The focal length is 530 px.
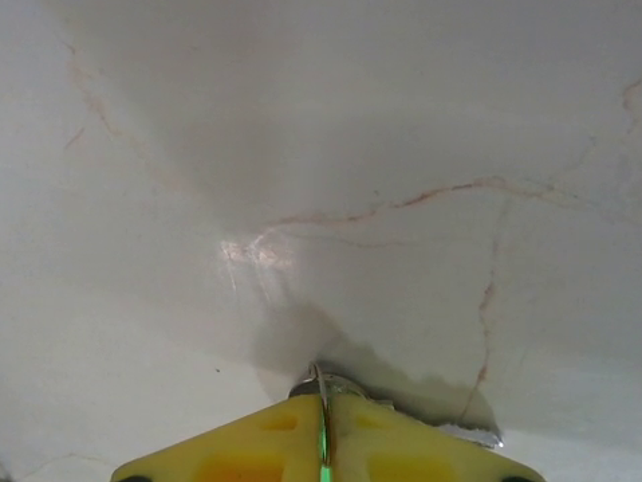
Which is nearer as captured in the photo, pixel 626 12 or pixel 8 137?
pixel 626 12

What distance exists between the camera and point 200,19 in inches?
3.12

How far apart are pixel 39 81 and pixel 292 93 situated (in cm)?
4.6

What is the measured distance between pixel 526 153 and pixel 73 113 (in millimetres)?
75

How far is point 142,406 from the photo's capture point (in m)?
0.117

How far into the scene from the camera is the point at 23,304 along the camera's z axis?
0.373ft

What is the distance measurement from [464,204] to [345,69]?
0.090ft

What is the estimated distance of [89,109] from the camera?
90 mm

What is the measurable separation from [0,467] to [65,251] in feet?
0.255

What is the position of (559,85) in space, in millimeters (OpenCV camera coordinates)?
(33, -21, 71)

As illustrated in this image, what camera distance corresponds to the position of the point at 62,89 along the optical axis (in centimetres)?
9.0

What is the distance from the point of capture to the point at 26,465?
5.43 inches

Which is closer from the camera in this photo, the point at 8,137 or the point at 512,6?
the point at 512,6

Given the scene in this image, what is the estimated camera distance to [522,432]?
9.6 cm

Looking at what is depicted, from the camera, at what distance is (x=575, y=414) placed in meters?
0.091

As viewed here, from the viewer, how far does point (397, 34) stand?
0.073 metres

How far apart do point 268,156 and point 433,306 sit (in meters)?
0.037

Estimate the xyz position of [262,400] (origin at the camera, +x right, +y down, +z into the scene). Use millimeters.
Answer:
(-12, 33, 108)

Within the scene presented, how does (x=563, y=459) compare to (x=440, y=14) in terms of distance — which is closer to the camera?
(x=440, y=14)

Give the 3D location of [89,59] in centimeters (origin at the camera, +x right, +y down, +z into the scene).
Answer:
(-3.9, -3.0, 8.6)
